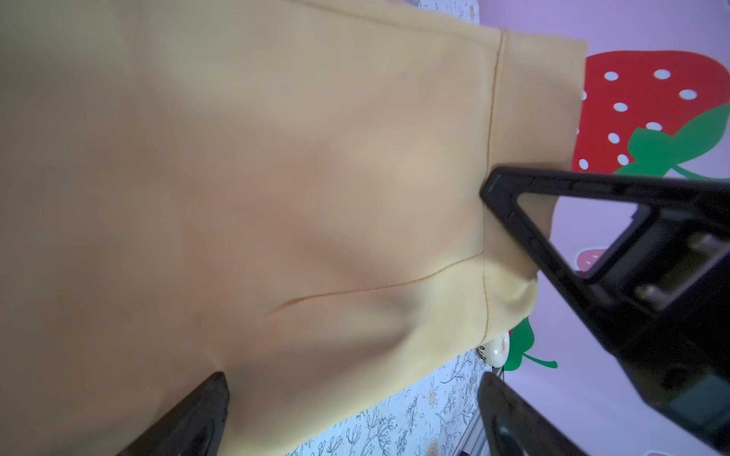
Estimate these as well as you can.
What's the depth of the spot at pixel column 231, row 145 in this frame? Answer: 9.2 centimeters
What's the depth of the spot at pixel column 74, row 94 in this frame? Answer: 7.2 centimeters
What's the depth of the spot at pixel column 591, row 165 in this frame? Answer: 36.7 centimeters
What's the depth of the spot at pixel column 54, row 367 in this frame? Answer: 7.8 centimeters
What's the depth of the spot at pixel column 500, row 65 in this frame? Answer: 11.7 centimeters
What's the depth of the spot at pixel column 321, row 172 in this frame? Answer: 10.4 centimeters
